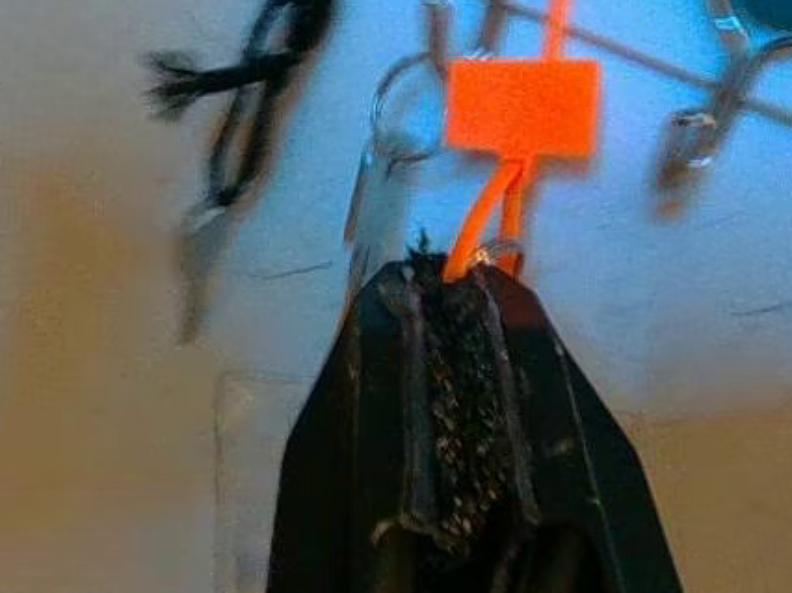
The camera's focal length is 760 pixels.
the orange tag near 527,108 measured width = 1.5 centimetres
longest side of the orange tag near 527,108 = 2.4 centimetres
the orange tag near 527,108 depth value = 11.6 centimetres
